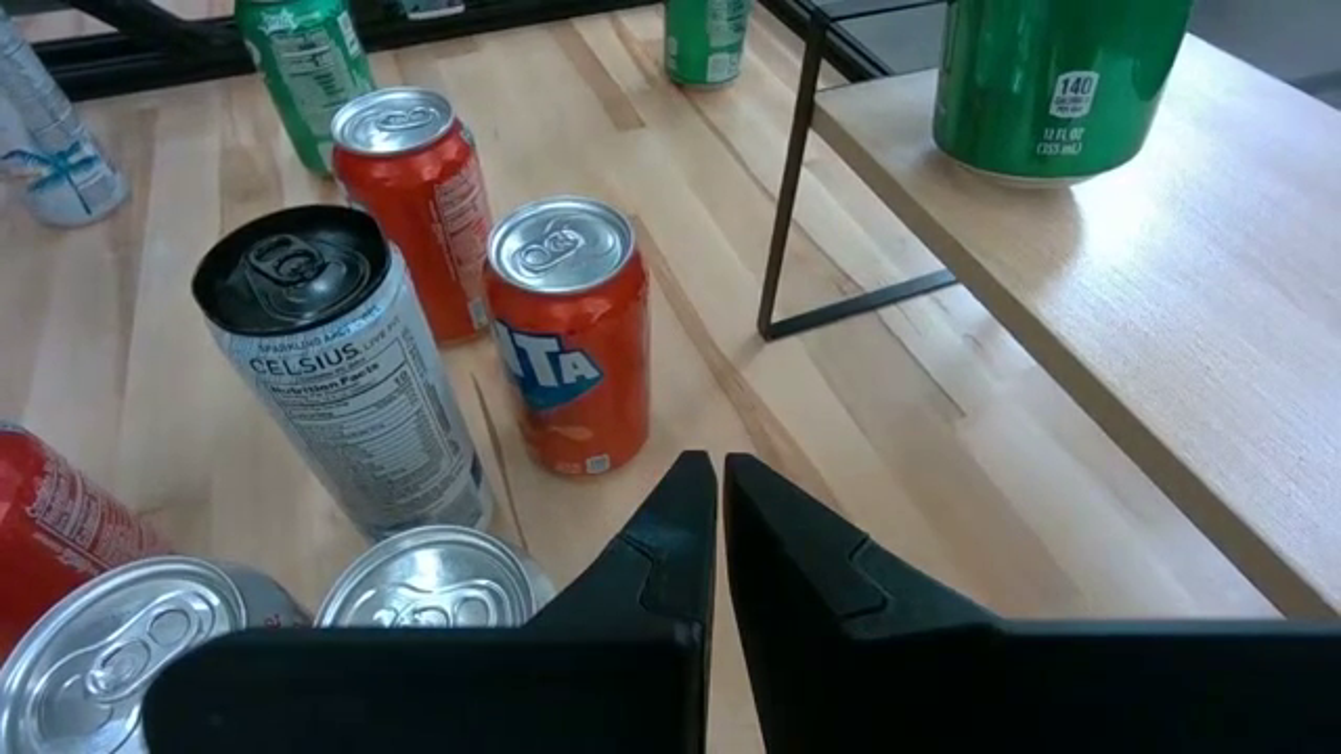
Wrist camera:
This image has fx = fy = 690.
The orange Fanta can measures 6.0 centimetres across.
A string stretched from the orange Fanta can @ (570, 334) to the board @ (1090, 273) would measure 17.2 centimetres.
